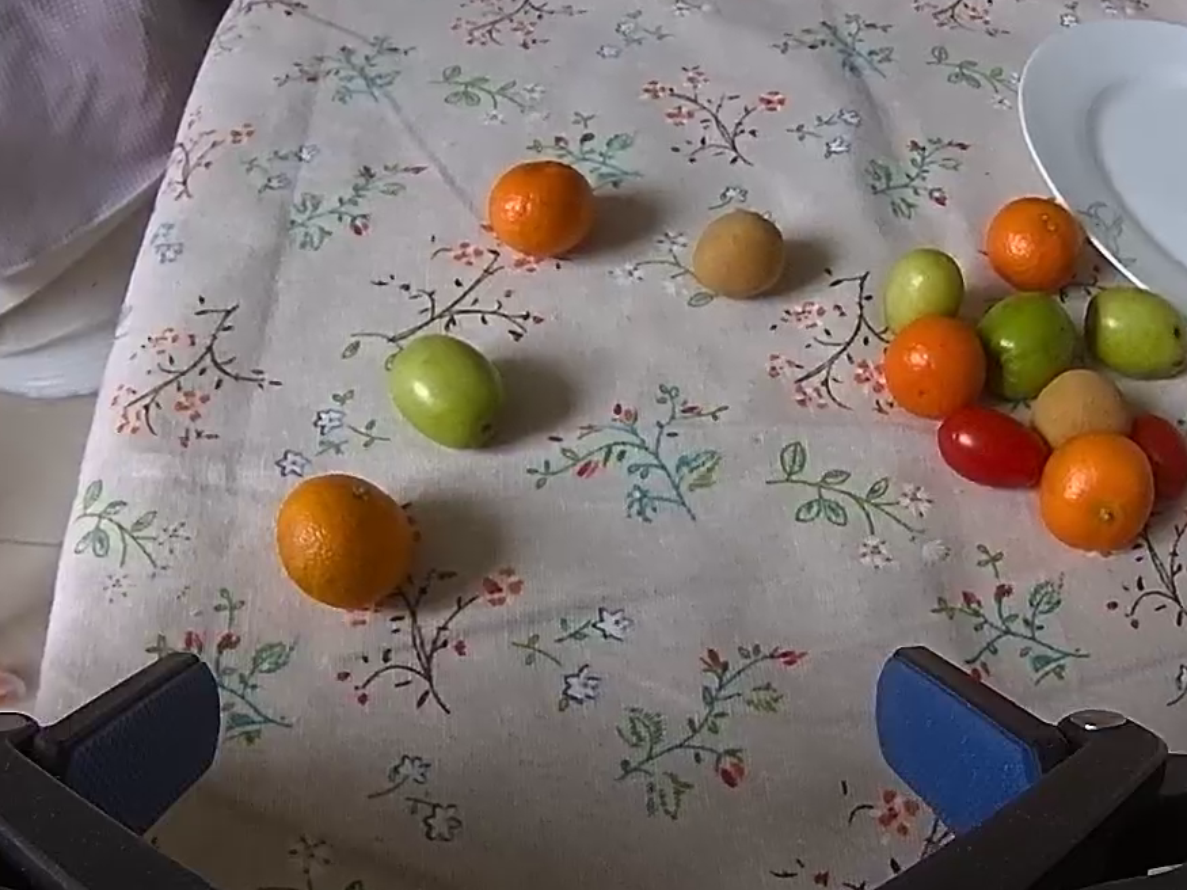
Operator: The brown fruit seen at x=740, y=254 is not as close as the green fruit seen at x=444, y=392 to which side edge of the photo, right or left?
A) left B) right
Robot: A) left
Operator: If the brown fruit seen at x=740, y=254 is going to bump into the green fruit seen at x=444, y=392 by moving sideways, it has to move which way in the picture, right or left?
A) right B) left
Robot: B) left
